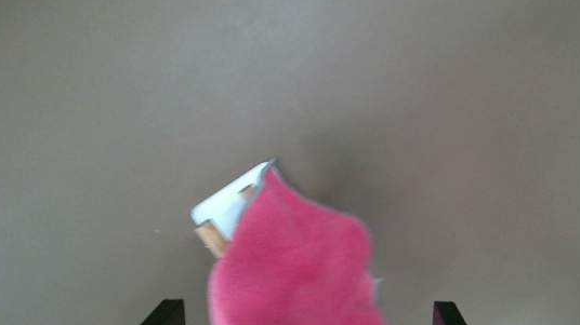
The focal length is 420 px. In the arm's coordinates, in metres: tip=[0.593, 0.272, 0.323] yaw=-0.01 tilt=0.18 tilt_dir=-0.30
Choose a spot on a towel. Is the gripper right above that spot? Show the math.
Towel: pixel (298, 319)
Going straight down, the gripper lands at: (281, 166)
Gap right in the image ≈ 0.004 m
Gap up in the image ≈ -0.107 m
Image right, in the arm's axes = (cos(yaw), sin(yaw)) = (cos(-0.01), sin(-0.01)) = (1.000, -0.010)
Image up, in the arm's axes = (-sin(yaw), cos(yaw)) = (0.010, 1.000)
Move = gap right × image right + gap up × image up = 0.004 × (1.000, -0.010) + (-0.107) × (0.010, 1.000) = (0.003, -0.107) m
New position = tip + move = (0.593, 0.272) + (0.003, -0.107) = (0.596, 0.165) m
Length of the move = √(0.003² + (-0.107)²) = 0.107 m
Lined up (within 0.02 m)? 0.107 ≥ 0.02, so no
